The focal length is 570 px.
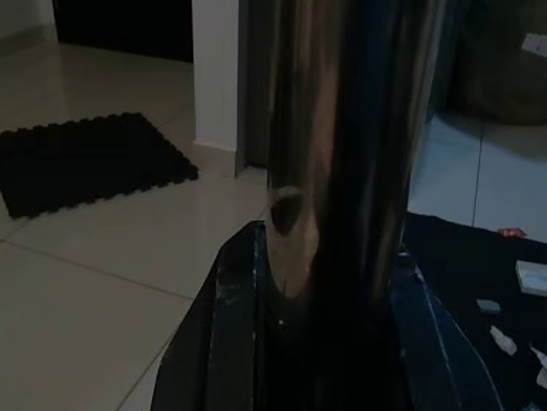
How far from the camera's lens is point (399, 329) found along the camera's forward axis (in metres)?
0.07

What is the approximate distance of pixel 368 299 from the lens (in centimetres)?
7.0

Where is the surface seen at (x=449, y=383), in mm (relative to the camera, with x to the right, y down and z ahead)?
(20, 20, 66)

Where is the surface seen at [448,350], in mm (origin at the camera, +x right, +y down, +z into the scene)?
(21, 17, 69)

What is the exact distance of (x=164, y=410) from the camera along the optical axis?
2.67 inches

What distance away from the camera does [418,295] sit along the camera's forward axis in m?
0.07

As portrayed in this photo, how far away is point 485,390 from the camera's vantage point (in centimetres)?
6.6

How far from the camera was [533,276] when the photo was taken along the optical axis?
1.17m

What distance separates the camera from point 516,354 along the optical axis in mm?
1001

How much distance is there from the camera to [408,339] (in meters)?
0.07

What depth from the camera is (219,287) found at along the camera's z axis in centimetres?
7.7
